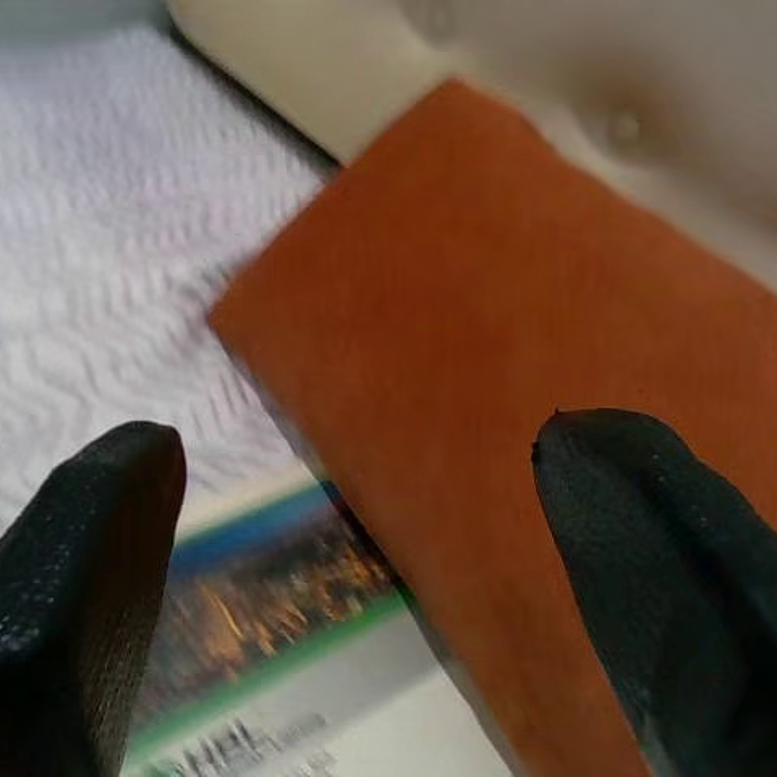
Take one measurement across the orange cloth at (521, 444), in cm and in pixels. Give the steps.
True size ≈ 20.3 cm
Opposite edges: (399, 567), (710, 255)
Apparent size = √((710 − 399)² + (567 − 255)²) = 441 px
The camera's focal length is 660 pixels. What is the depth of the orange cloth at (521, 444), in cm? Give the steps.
Distance from the camera = focal length × true size ÷ apparent size = 660 × 20.3 ÷ 441 = 30.4 cm
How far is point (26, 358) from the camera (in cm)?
42.3
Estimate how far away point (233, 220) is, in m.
0.550
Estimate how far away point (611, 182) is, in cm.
36.9
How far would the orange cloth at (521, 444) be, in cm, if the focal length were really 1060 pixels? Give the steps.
Distance from the camera = focal length × true size ÷ apparent size = 1060 × 20.3 ÷ 441 = 48.8 cm
